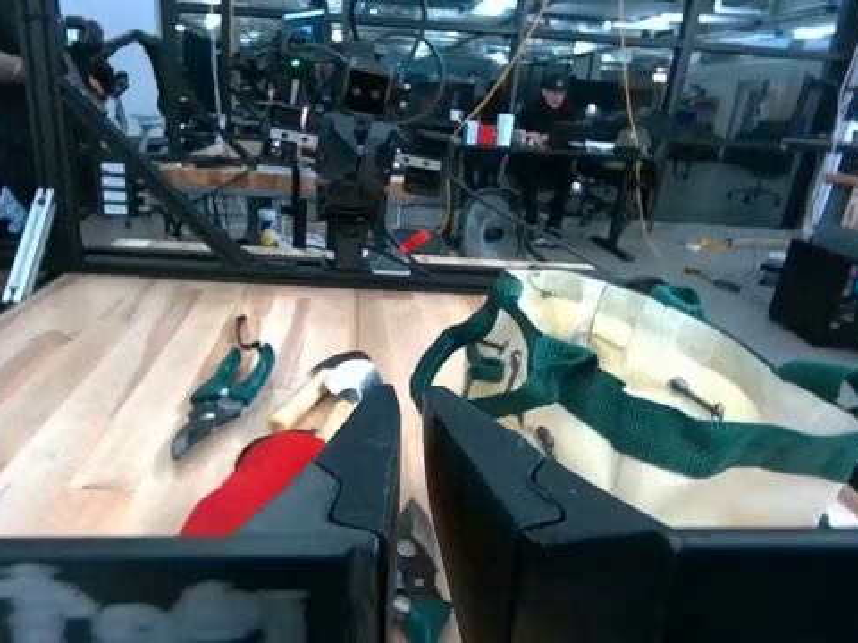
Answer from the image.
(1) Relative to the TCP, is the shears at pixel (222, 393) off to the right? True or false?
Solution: False
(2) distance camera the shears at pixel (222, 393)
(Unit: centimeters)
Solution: 45.4
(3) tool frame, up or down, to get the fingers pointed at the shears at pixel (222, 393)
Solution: down
